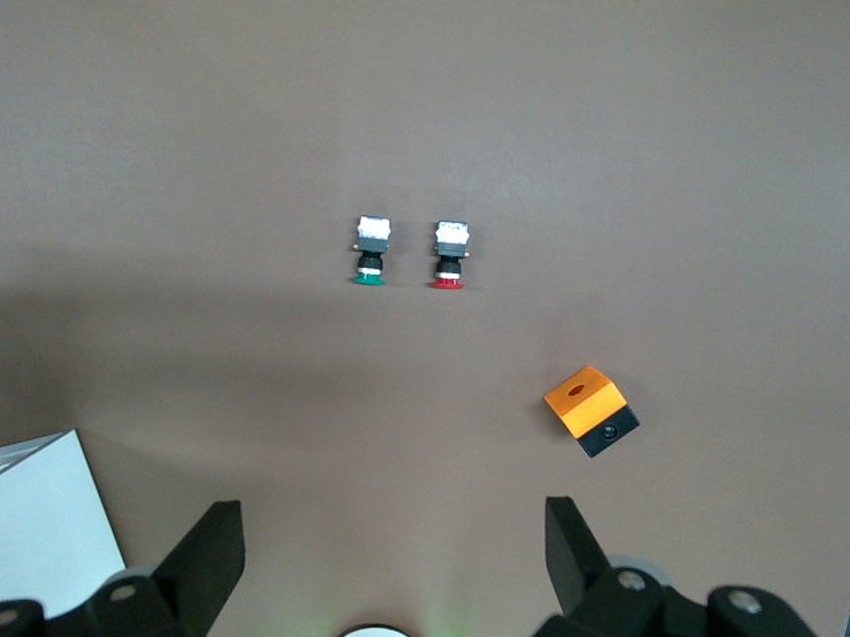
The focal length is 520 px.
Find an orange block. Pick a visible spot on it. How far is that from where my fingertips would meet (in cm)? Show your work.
Where the fingertips would meet: at (394, 507), depth ≈ 16.4 cm
Orange block: at (589, 397), depth ≈ 58.9 cm
Forward = object depth − fingertip depth = 58.9 − 16.4 = 42.5 cm
Right of the fingertips ≈ 19.5 cm
Down from the fingertips ≈ 2.9 cm
Distance = √(forward² + right² + down²) = √(42.5² + 19.5² + 2.9²) = 46.8 cm
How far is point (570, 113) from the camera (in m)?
0.595
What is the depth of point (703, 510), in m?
0.703
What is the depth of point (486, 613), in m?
0.720
